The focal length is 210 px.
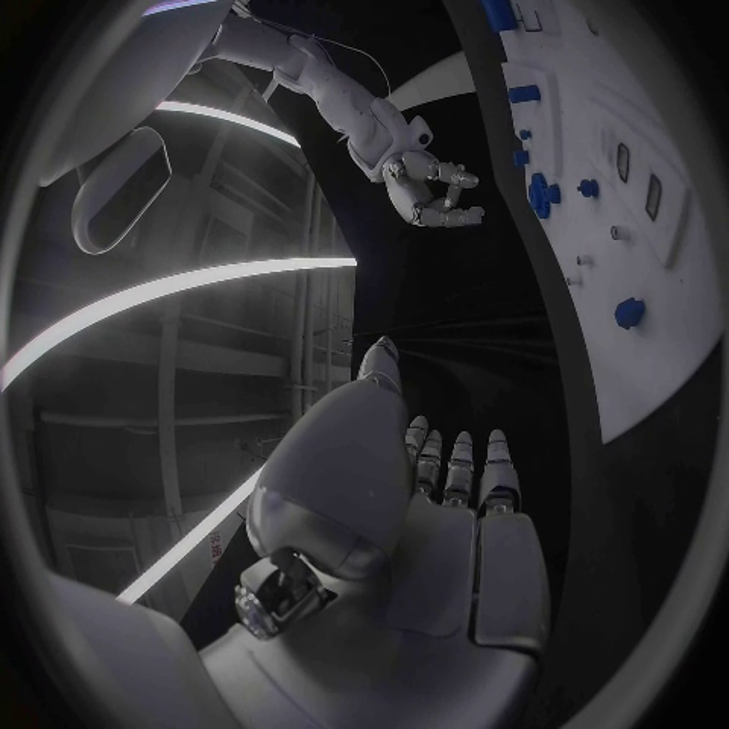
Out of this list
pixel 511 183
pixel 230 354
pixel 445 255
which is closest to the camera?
pixel 511 183

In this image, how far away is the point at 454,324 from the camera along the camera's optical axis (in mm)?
1058

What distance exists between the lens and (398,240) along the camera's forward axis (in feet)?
4.943

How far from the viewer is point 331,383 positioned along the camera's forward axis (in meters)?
2.463

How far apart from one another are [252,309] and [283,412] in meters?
1.041

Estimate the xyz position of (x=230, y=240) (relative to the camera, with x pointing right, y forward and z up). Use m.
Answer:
(-1.696, 2.067, 1.238)

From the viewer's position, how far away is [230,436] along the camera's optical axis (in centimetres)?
201.2

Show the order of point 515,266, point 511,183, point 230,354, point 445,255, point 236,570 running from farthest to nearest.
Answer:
point 230,354 → point 445,255 → point 515,266 → point 236,570 → point 511,183

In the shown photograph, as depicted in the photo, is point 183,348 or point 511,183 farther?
point 183,348

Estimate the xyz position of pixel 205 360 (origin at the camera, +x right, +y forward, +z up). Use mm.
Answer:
(-1505, 1597, 40)

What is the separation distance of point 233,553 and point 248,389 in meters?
1.751

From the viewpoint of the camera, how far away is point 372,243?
159.0 cm

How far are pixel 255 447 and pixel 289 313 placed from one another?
1.395 meters

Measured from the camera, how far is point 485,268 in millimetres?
1045

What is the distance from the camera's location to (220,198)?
1.927 m

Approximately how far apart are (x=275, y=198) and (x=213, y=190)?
2.995 ft

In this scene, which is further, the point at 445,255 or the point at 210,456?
the point at 210,456

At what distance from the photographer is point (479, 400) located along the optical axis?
829 millimetres

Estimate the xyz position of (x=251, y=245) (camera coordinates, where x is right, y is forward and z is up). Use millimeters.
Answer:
(-1508, 2291, 1256)

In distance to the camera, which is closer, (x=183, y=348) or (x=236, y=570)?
(x=236, y=570)

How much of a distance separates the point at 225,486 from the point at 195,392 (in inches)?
36.08

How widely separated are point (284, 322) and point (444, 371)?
2.122m

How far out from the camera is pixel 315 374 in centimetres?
240.1
